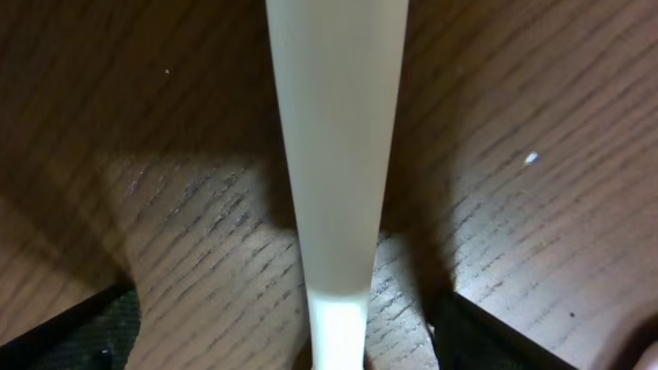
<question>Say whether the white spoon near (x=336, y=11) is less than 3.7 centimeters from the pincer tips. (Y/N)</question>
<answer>N.</answer>
